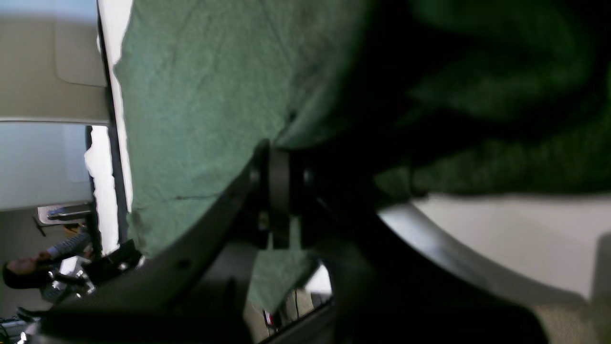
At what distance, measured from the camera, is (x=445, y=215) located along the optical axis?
9.7cm

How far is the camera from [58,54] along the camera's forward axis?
602 millimetres

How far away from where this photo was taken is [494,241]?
92mm

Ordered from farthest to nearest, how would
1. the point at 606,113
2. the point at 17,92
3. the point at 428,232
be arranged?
the point at 17,92
the point at 428,232
the point at 606,113

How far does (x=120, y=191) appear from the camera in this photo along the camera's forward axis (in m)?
0.614

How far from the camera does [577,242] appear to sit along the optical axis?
0.261ft

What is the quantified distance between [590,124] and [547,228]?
0.034 meters

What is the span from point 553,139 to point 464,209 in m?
0.033

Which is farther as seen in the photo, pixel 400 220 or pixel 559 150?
pixel 400 220

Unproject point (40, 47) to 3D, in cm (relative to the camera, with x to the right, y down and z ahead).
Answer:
(-60.3, -28.7, 58.8)

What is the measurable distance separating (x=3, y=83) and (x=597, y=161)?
886mm

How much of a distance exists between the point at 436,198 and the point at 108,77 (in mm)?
786

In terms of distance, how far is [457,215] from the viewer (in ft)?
0.309

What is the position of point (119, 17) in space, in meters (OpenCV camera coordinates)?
(-0.349, -0.295, 0.492)

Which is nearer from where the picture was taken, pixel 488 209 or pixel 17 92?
pixel 488 209

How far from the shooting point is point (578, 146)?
7.7 centimetres

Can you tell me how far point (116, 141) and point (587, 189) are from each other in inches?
29.73

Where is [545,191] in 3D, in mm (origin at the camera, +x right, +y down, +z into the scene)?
(76, 6, 82)

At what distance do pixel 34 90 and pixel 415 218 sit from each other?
817mm

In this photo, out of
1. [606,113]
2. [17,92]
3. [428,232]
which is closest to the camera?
[606,113]

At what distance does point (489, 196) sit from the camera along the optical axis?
0.287 ft

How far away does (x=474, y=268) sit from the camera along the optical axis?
92 millimetres

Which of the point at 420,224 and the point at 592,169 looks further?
the point at 420,224
